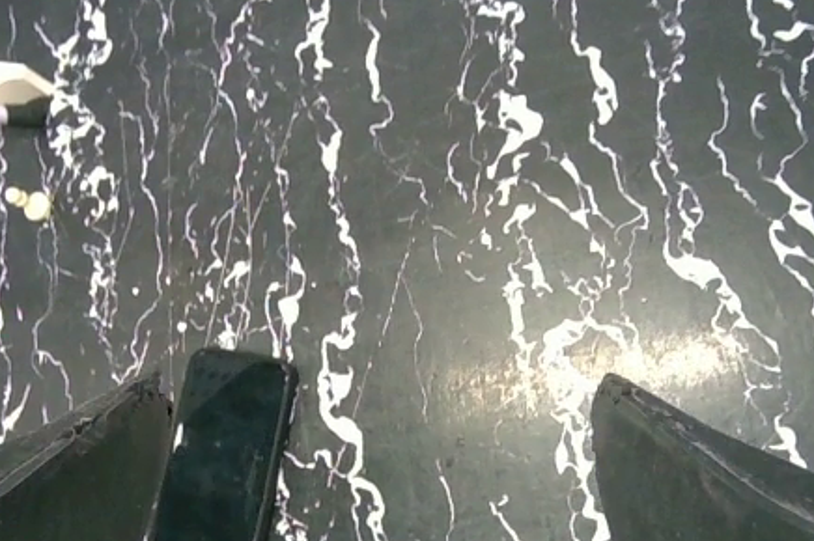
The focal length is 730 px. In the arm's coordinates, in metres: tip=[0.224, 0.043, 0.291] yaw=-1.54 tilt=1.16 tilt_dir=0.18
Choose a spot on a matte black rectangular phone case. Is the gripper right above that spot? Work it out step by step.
Matte black rectangular phone case: pixel (215, 368)
Spot straight below the gripper: (541, 461)
Error right in the image ≈ -0.203 m
Error up in the image ≈ 0.061 m
Image right, in the arm's axes = (cos(yaw), sin(yaw)) = (cos(-1.54), sin(-1.54)) = (0.031, -1.000)
Image up, in the arm's axes = (-sin(yaw), cos(yaw)) = (1.000, 0.031)
Move = error right * image right + error up * image up = -0.203 * (0.031, -1.000) + 0.061 * (1.000, 0.031) = (0.055, 0.205) m
Goal = tip + move = (0.224, 0.043) + (0.055, 0.205) = (0.279, 0.248) m
Length of the move = sqrt(0.055^2 + 0.205^2) = 0.212 m
Lined up (within 0.02 m)? 0.212 >= 0.02, so no
